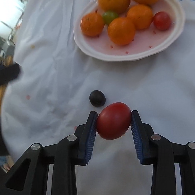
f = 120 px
**What width must the gripper clear to close on the dark berry at pixel 97,98?**
About 1 inch.

**camera to the dark berry at pixel 97,98 distance pls**
About 7 inches.

**which one is more distant the red tomato at pixel 114,121 or the plate at pixel 178,29**
The plate.

**Estimate the true distance between the red tomato at pixel 114,121 and the plate at pixel 178,29.**
About 6 inches.

